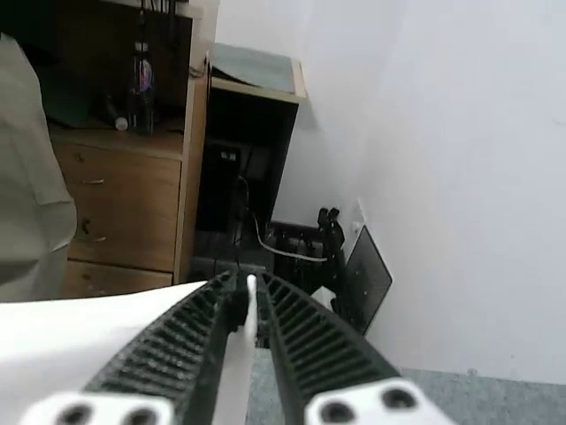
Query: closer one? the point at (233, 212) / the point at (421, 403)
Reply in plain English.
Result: Going with the point at (421, 403).
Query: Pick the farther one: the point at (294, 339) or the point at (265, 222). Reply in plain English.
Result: The point at (265, 222), by depth.
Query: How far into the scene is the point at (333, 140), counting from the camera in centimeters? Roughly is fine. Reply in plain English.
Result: Roughly 123 cm.
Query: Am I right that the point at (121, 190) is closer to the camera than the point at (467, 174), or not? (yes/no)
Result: No.
